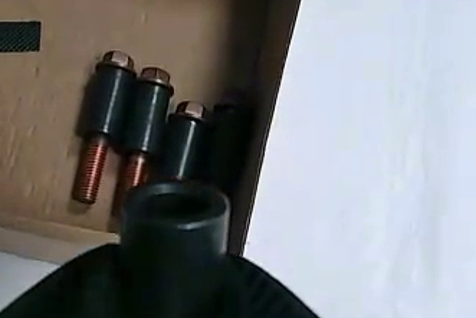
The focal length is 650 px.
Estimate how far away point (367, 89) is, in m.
0.32
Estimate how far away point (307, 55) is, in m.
0.33
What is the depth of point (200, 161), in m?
0.30
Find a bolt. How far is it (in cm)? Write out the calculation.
Pixel: (107, 97)
Edges: (80, 202), (118, 50)
Size in pixels = √((118 - 80)² + (202 - 50)²) = 157 px
Physical size ≈ 7.4 cm
Depth = focal length × physical size / size in pixels = 650 × 7.4 / 157 = 30.6 cm
